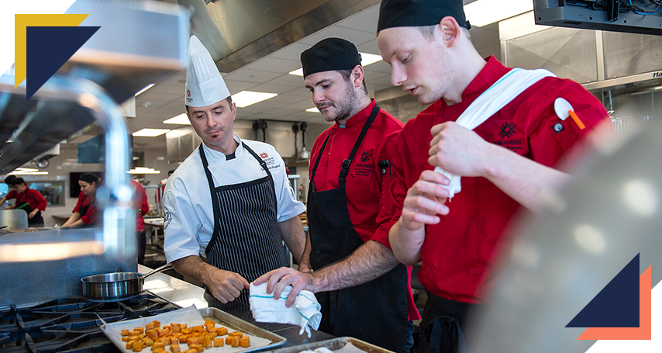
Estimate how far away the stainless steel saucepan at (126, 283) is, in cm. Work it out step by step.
Opposite edges: (81, 280), (172, 267)
Actual size ≈ 34.5 cm
Size in pixels = √((172 − 81)² + (280 − 267)²) = 92 px
Focal length ≈ 460 px
Distance = focal length × actual size / size in pixels = 460 × 34.5 / 92 = 172.5 cm
